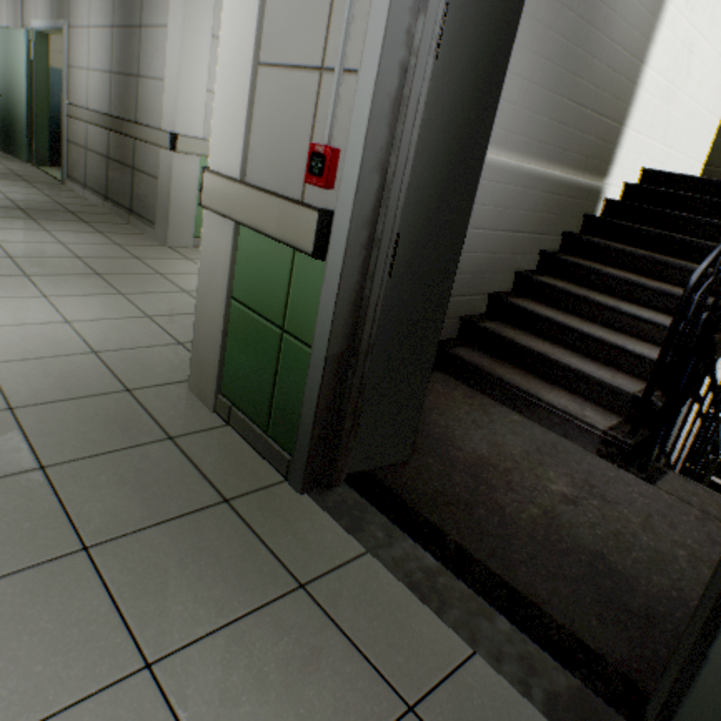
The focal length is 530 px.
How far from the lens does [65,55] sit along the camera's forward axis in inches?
286

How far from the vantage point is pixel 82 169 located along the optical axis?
7371 millimetres

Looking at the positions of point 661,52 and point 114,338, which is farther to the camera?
point 661,52

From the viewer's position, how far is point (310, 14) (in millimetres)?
1873

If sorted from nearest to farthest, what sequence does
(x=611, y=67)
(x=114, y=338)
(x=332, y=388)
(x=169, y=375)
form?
(x=332, y=388), (x=169, y=375), (x=114, y=338), (x=611, y=67)

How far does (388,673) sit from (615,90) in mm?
4531

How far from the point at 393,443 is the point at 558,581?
882 mm

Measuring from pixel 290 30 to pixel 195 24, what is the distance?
149 inches

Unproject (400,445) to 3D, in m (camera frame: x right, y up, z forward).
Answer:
(0.19, -0.40, 2.53)

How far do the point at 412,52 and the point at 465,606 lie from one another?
1863 millimetres

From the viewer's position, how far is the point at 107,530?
6.17 feet

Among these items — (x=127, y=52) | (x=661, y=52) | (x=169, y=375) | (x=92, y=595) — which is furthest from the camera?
(x=127, y=52)

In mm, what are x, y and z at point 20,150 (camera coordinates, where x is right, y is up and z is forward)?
(-5727, 3568, 9091)

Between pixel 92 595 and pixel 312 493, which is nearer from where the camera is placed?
pixel 92 595

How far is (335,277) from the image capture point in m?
1.91

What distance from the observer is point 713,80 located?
5423 millimetres

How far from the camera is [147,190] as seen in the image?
5909 mm

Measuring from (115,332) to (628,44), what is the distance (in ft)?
14.4

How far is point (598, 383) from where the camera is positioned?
327 cm

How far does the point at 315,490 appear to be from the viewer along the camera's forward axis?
229cm

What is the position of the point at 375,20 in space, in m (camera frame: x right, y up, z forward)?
(0.05, 1.07, 1.62)

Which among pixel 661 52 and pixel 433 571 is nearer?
pixel 433 571

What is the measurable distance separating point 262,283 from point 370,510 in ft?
3.48
